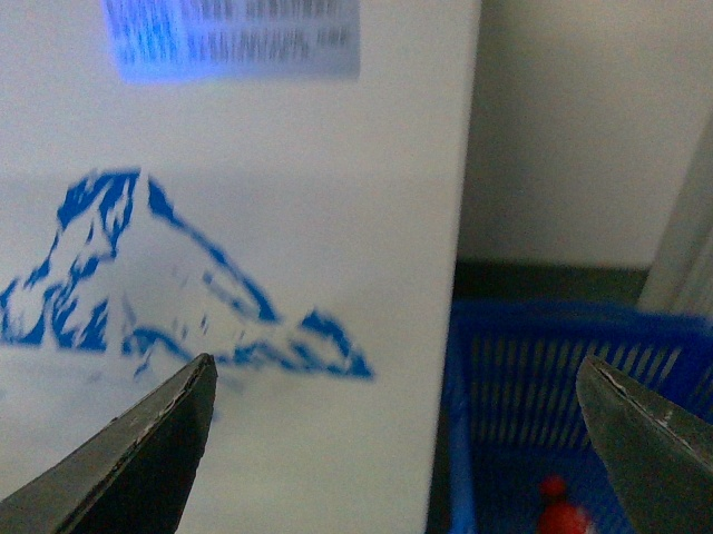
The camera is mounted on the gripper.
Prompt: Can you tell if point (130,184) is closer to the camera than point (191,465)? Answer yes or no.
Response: No

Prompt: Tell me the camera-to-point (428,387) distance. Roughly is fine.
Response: About 27 centimeters

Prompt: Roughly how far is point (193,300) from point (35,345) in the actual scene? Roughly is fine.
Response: About 13 centimeters

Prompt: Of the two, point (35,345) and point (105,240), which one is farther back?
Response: Point (35,345)

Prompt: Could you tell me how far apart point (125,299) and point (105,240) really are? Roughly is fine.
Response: About 4 centimeters

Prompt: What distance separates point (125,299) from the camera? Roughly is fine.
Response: About 26 centimeters

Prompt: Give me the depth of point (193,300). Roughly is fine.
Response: About 25 centimeters

